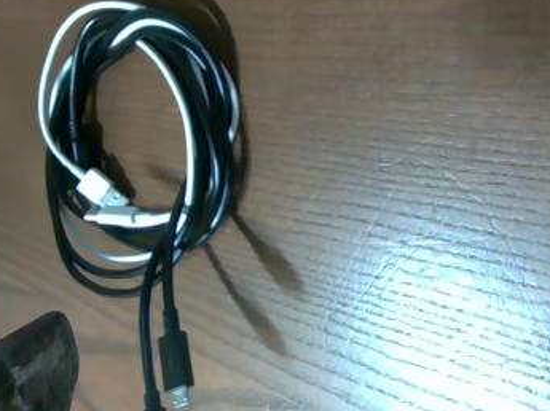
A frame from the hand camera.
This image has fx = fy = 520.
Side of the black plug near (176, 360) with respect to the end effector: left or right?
left
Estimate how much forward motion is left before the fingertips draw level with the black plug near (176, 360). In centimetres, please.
7.9
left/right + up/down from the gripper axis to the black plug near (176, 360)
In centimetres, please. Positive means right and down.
(-5.0, 7.8)
